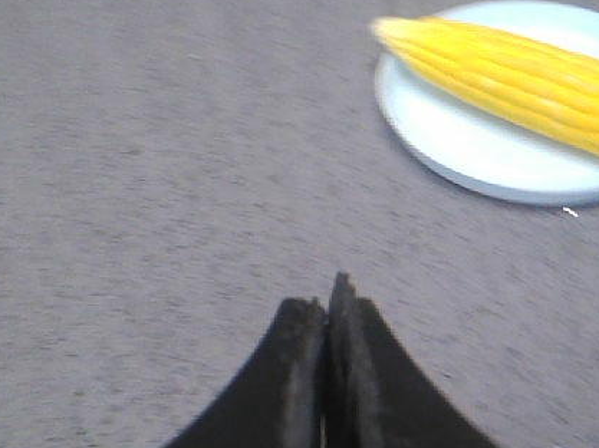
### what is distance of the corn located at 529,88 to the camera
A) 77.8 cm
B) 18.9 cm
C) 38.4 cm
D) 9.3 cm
C

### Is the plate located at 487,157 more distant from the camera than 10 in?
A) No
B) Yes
B

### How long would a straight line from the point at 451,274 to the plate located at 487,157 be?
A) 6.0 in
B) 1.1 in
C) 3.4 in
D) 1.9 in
C

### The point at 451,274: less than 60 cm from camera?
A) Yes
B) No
A

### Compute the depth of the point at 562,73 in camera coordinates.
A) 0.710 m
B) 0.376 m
B

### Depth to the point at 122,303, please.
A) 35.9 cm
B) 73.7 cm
A

